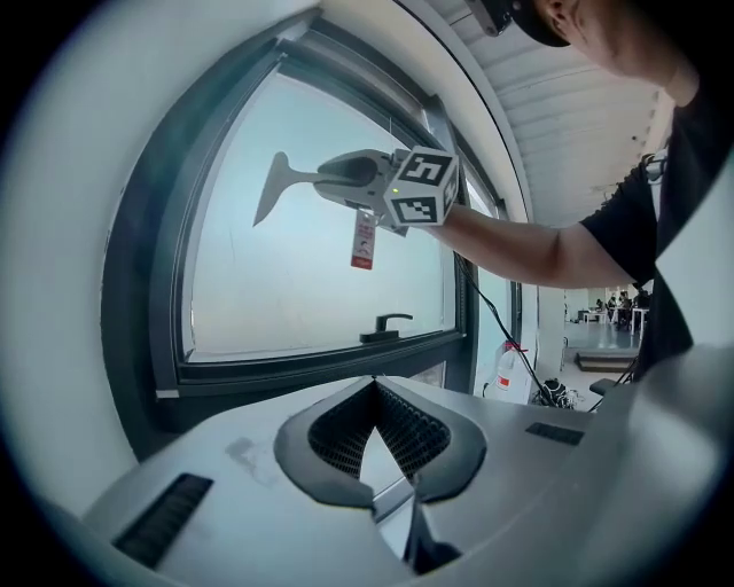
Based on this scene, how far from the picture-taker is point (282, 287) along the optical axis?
31.1 centimetres

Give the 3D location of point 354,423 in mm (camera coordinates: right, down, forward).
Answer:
(-9, 75, 85)

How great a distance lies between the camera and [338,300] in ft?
1.263

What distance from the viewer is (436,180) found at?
16.3 centimetres

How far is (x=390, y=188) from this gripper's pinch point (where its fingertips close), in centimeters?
18.8

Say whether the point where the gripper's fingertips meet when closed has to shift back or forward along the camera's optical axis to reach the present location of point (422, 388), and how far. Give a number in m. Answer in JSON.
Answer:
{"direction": "back", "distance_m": 0.021}

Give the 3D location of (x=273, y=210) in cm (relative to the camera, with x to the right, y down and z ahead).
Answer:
(-19.3, -16.4, 30.2)

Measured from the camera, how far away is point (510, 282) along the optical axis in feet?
6.009

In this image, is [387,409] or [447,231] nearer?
[387,409]

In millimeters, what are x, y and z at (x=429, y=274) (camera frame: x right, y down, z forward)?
(218, -65, 614)

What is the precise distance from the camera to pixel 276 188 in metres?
0.230

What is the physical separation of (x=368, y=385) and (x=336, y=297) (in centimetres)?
29.7

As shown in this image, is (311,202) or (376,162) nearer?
(376,162)

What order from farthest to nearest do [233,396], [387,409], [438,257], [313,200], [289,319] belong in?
[438,257], [313,200], [289,319], [233,396], [387,409]

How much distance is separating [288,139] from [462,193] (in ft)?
2.414

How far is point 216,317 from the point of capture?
0.773ft

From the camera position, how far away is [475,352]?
0.654 m

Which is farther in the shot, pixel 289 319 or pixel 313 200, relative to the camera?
pixel 313 200

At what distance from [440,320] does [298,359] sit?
0.554 metres

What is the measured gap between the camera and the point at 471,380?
64.6 centimetres

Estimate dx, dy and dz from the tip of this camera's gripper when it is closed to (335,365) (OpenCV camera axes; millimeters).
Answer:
(-71, 81, 191)

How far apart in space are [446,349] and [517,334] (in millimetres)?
2928

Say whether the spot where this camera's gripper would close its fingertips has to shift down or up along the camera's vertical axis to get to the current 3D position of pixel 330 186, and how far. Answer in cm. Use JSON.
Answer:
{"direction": "up", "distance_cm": 20.9}

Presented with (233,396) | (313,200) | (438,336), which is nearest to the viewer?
(233,396)

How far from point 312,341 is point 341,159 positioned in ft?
1.098

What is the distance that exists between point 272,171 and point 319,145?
0.741ft

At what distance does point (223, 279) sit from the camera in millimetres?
245
